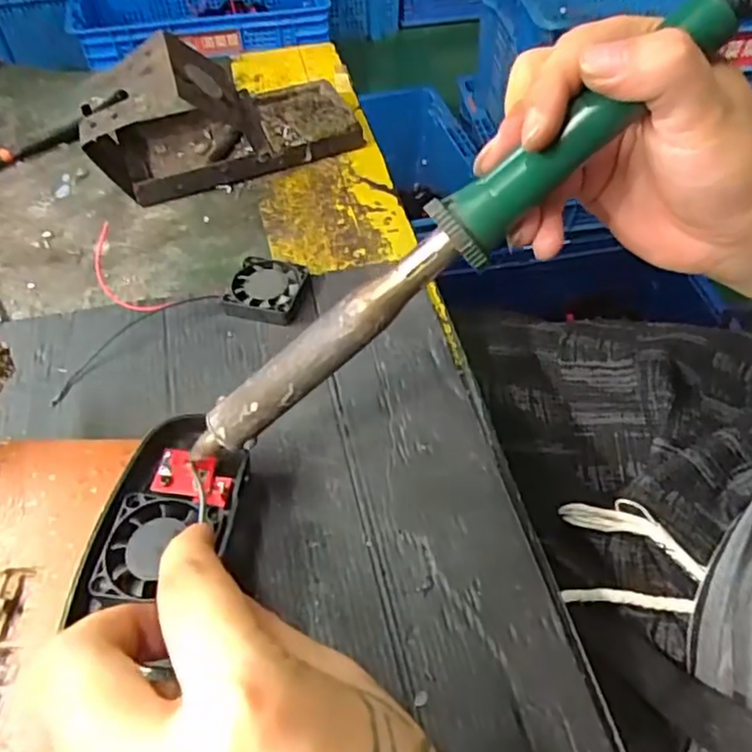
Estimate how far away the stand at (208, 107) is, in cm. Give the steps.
Endpoints: (82, 150), (330, 82)
Physical size ≈ 17.3 cm
Apparent size = √((330 - 82)² + (150 - 82)²) = 257 px
Focal length ≈ 650 px
Distance from the camera = focal length × physical size / apparent size = 650 × 17.3 / 257 = 43.8 cm
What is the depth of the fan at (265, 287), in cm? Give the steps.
Endpoints: (231, 282), (302, 297)
Physical size ≈ 4.2 cm
Apparent size = √((302 - 231)² + (297 - 282)²) = 73 px
Distance from the camera = focal length × physical size / apparent size = 650 × 4.2 / 73 = 37.4 cm
